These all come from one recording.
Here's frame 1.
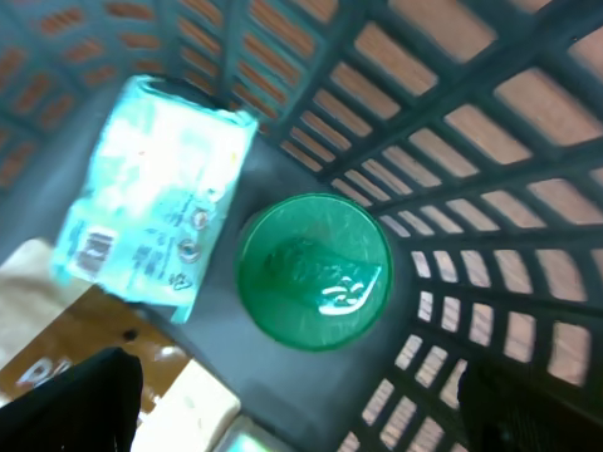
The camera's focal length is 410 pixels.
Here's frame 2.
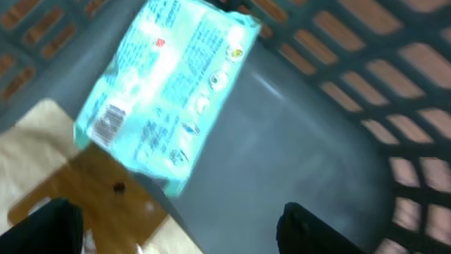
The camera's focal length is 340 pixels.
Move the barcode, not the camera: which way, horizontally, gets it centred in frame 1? right
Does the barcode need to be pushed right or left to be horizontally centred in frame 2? right
